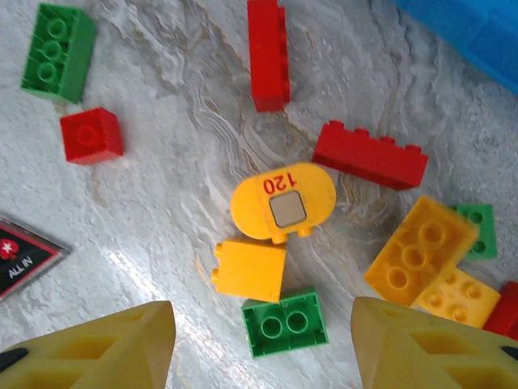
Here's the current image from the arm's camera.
Prompt: For the long green lego at x=479, y=214, the stationary target, which direction must the red lego at x=378, y=161 be moved horizontally in the image?
Response: right

Prompt: Moving the gripper 240mm ahead, are its fingertips carried past the red lego at x=378, y=161?
Response: yes

Prompt: If the gripper moves 170mm forward, will its fingertips overshoot the long green lego at x=479, y=214?
Response: yes

